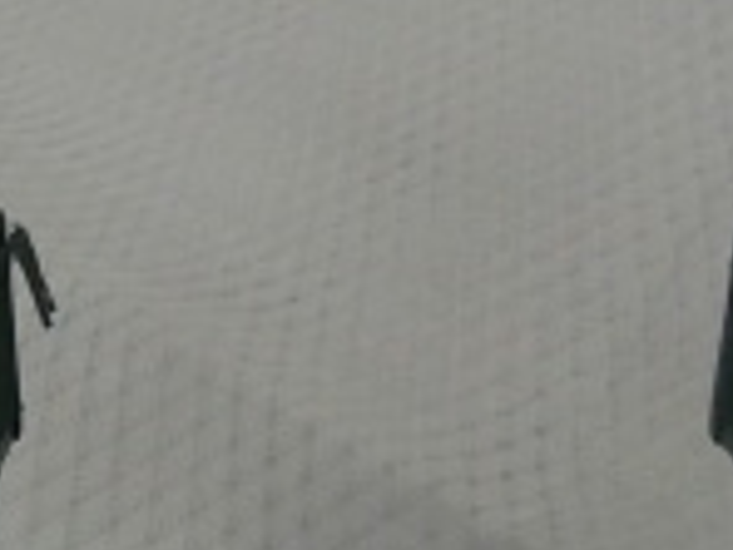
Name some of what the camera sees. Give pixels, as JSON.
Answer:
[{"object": "mesh cloth", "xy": [616, 126]}]

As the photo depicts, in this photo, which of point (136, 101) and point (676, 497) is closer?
point (676, 497)

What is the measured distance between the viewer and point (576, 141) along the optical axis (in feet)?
0.73

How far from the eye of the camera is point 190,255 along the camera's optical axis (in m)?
0.21

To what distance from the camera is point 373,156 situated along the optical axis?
0.22 meters

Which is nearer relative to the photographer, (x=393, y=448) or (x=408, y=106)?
(x=393, y=448)

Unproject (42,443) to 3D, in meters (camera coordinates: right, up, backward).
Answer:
(-0.058, -0.030, -0.188)

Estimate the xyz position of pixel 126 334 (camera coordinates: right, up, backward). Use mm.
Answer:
(-45, -11, -200)

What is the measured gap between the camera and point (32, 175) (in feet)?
0.73

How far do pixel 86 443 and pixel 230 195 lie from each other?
0.193ft

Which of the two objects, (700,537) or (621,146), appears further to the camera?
(621,146)

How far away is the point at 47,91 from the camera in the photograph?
23.7cm

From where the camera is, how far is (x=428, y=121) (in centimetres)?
22.7

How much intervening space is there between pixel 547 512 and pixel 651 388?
0.098 ft

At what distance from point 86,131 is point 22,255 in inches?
1.35

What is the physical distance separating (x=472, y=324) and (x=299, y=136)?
0.189ft

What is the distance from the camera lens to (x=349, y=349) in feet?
0.65

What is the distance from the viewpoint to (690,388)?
0.19 m
